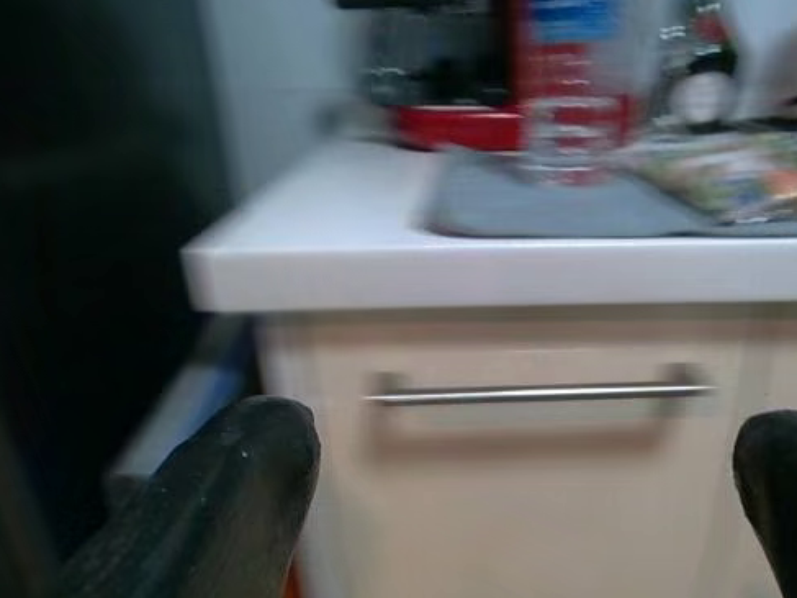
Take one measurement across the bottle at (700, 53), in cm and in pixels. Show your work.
Actual span ≈ 8.0 cm
Edge pixels: (664, 51), (737, 56)
Span in the image = √((737 - 664)² + (56 - 51)²) = 73 px
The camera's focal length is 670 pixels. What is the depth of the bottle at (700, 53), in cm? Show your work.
Distance from the camera = focal length × actual span / span in the image = 670 × 8.0 / 73 = 73.4 cm
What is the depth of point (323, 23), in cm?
82.0
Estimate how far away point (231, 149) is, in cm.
86.2
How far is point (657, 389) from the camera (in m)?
0.411
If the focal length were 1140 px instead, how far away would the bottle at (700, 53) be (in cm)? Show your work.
Distance from the camera = focal length × actual span / span in the image = 1140 × 8.0 / 73 = 124.9 cm
